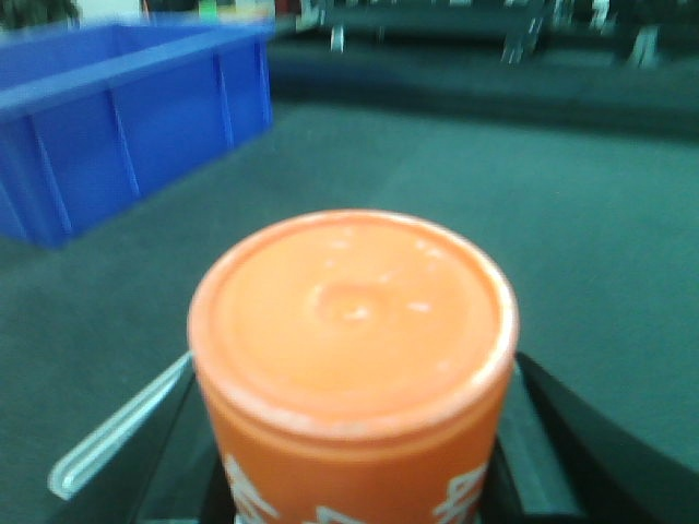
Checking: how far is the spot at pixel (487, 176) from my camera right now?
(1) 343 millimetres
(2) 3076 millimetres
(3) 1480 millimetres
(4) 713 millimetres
(4)
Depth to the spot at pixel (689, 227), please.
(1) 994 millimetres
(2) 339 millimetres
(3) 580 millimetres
(3)
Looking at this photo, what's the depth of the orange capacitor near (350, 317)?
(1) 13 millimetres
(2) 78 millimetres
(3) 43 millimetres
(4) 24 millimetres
(2)
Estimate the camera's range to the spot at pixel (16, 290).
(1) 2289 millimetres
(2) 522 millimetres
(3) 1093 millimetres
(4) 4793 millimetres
(2)
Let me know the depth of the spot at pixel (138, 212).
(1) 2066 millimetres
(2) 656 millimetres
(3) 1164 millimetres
(2)
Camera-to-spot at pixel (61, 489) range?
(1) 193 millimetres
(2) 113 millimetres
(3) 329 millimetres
(3)
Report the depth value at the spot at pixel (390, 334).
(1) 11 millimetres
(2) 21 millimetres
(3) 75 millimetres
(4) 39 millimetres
(3)
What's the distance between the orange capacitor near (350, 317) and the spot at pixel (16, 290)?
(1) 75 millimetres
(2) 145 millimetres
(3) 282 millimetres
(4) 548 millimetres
(4)
